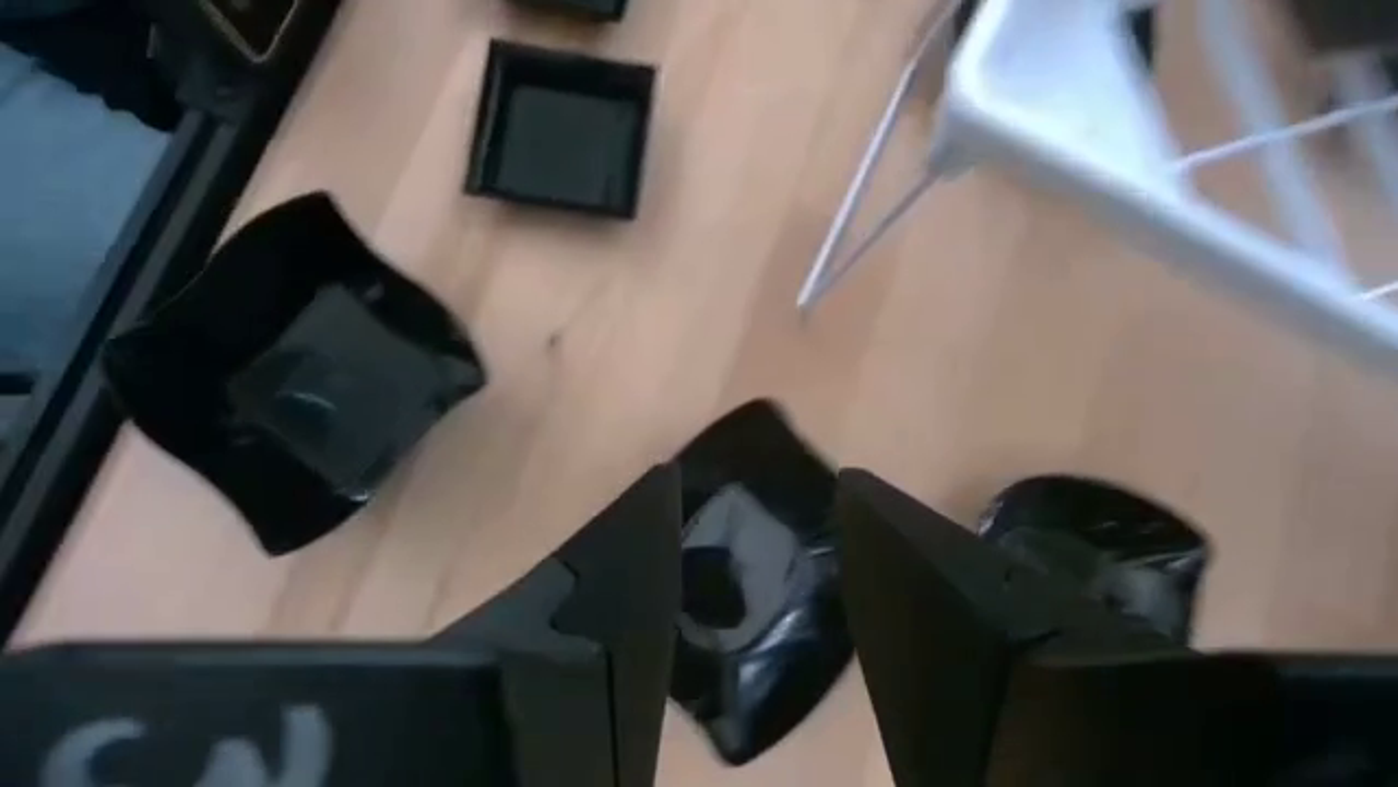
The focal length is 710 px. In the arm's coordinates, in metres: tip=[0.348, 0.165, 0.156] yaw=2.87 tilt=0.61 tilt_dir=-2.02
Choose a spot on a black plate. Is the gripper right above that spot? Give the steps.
Black plate: at (743, 591)
Spot straight below the gripper: (676, 541)
Gap right in the picture ≈ 0.020 m
Gap up in the picture ≈ -0.016 m
Picture right, in the arm's axes = (cos(yaw), sin(yaw)) = (cos(2.87), sin(2.87)) = (-0.963, 0.268)
Picture up, in the arm's axes = (-sin(yaw), cos(yaw)) = (-0.268, -0.963)
Move = gap right × picture right + gap up × picture up = 0.020 × (-0.963, 0.268) + (-0.016) × (-0.268, -0.963) = (-0.015, 0.021) m
Target = tip + move = (0.348, 0.165) + (-0.015, 0.021) = (0.333, 0.186) m
Distance to move = √((-0.015)² + 0.021²) = 0.026 m
Lined up (within 0.02 m)? 0.026 ≥ 0.02, so no
